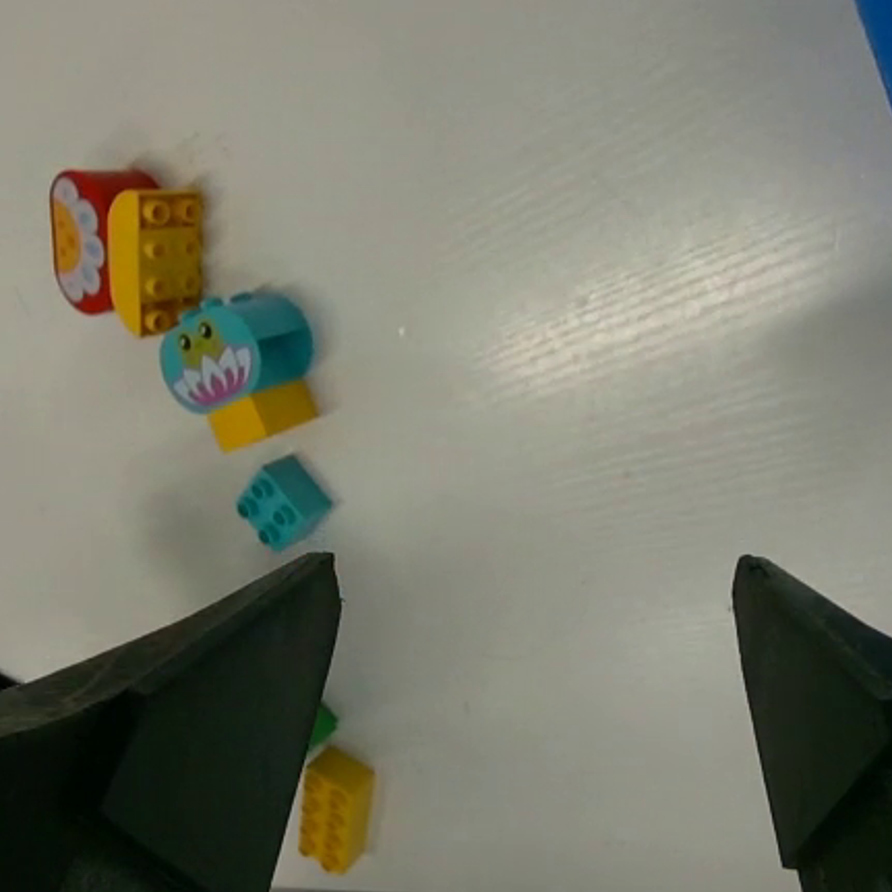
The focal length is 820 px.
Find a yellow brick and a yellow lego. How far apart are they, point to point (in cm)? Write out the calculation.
Yellow brick: at (268, 412), depth: about 34.3 cm
Yellow lego: at (154, 259), depth: about 34.6 cm
Difference in the image plane: about 8.3 cm
Depth difference = 34.6 - 34.3 = 0.3 cm
Total distance = sqrt(difference in the image plane^2 + depth difference^2) = sqrt(8.3^2 + 0.3^2) = 8.3 cm
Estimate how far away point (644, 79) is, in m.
0.258
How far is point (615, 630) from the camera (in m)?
0.330
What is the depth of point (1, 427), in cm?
48.6
